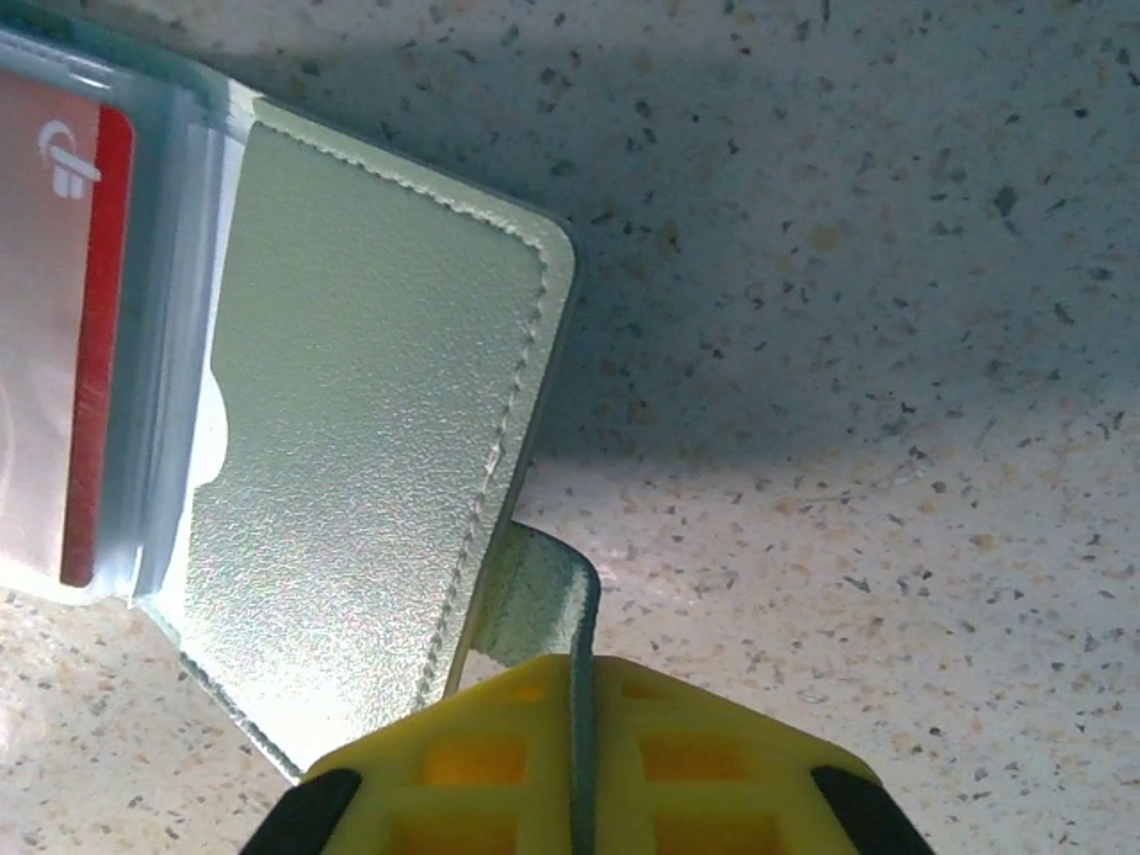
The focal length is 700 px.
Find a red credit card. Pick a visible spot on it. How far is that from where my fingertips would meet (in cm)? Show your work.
Where the fingertips would meet: pixel (582, 693), depth ~ 9.3 cm
Red credit card: pixel (65, 143), depth ~ 10.8 cm
Forward = object depth - fingertip depth = 10.8 - 9.3 = 1.5 cm
Right of the fingertips ~ -8.1 cm
Down from the fingertips ~ -8.0 cm
Distance = sqrt(forward**2 + right**2 + down**2) = sqrt(1.5**2 + (-8.1)**2 + (-8.0)**2) = 11.5 cm
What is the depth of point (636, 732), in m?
0.070
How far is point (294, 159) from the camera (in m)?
0.104
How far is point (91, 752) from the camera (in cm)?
16.0
